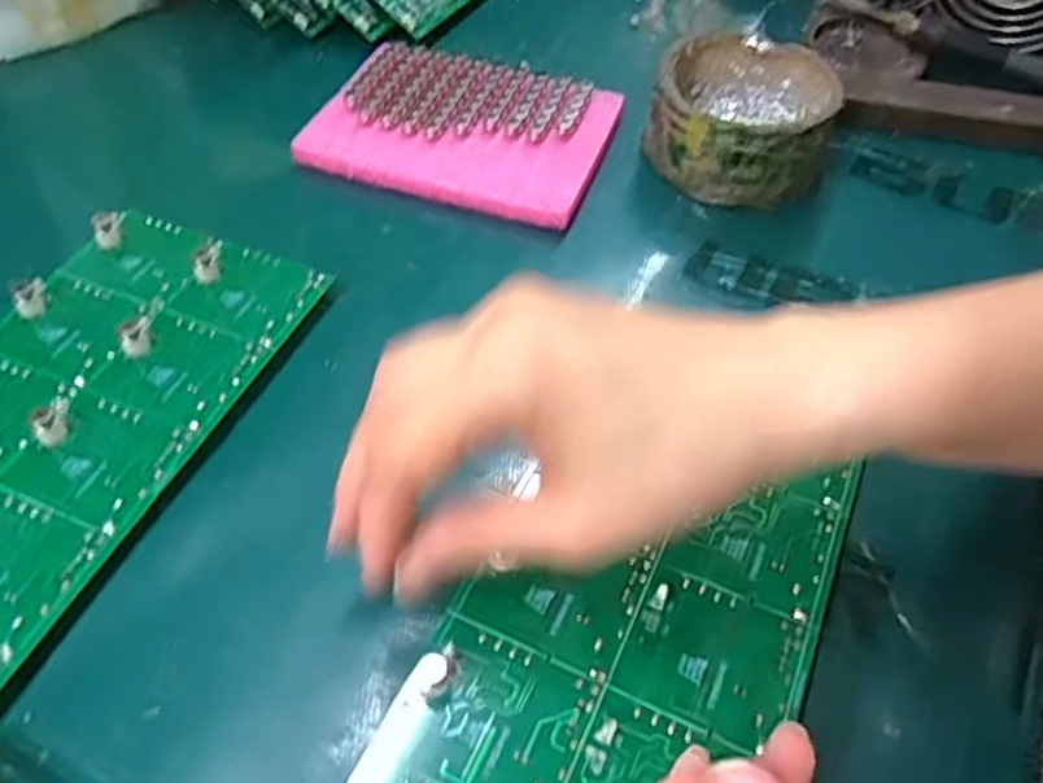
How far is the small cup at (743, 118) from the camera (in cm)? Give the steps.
Edges: (651, 106), (843, 106)
Real size ≈ 9.6 cm
Size in pixels = 843 − 651 = 192 px
Focal length ≈ 820 px
Depth = focal length × real size ÷ size in pixels = 820 × 9.6 ÷ 192 = 41.0 cm
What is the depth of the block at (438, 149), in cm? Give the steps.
Edges: (329, 100), (599, 166)
Real size ≈ 14.2 cm
Size in pixels = √((599 − 329)² + (166 − 100)²) = 278 px
Depth = focal length × real size ÷ size in pixels = 820 × 14.2 ÷ 278 = 41.9 cm
